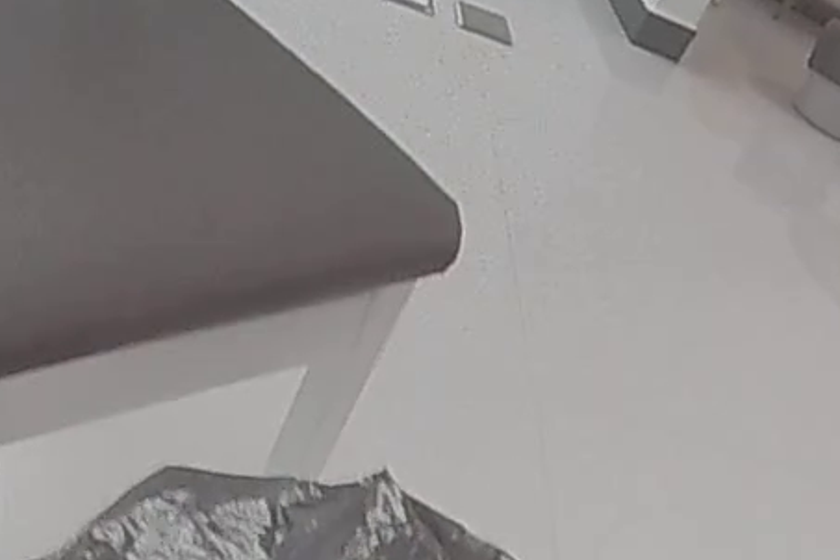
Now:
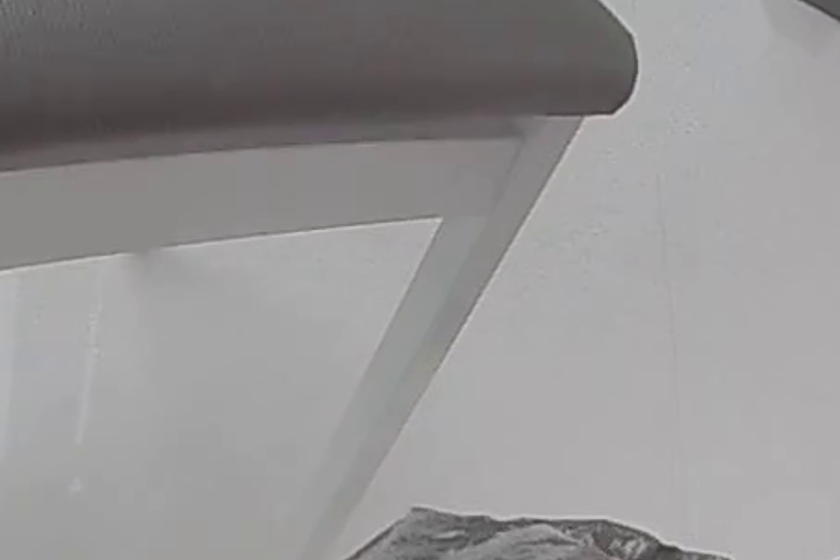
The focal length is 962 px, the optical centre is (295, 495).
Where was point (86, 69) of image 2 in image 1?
[29, 316]
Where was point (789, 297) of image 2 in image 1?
[641, 341]
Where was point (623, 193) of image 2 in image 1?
[483, 252]
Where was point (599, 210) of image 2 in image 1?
[460, 280]
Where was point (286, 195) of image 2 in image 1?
[186, 371]
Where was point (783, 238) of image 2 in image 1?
[633, 284]
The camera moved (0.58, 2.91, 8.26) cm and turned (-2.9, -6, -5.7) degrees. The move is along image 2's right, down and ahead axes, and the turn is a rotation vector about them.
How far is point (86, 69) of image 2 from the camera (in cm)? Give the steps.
Match in image 1: (29, 316)
Lens distortion: too large to triangulate
Estimated depth ≈ 24.1 cm
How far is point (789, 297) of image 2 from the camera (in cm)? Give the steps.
Match in image 1: (641, 341)
Lens distortion: too large to triangulate
Estimated depth ≈ 110.2 cm
